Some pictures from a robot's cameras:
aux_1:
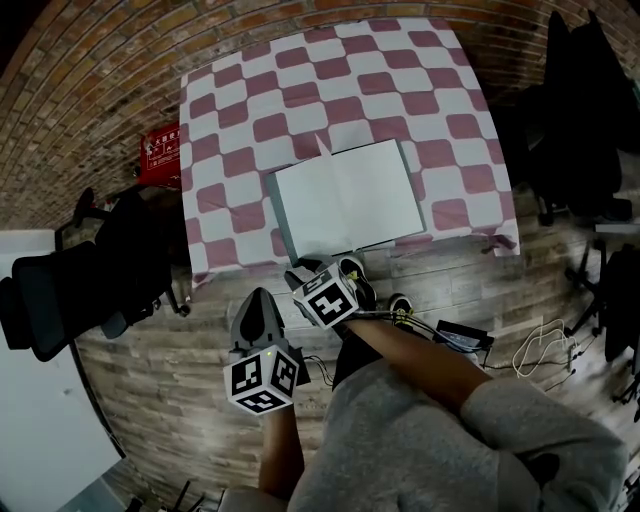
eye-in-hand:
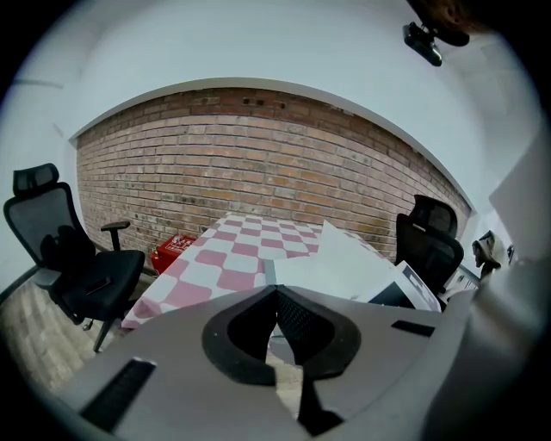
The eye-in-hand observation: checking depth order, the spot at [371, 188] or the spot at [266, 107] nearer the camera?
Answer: That would be the spot at [266, 107].
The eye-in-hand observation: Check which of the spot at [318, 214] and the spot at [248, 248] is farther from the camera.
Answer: The spot at [318, 214] is further away.
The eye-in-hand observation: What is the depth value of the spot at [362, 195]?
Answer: Close to 0.709 metres.
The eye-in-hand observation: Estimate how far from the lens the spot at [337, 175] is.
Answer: Looks like 0.669 metres.
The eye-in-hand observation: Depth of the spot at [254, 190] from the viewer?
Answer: Looks like 0.689 metres.
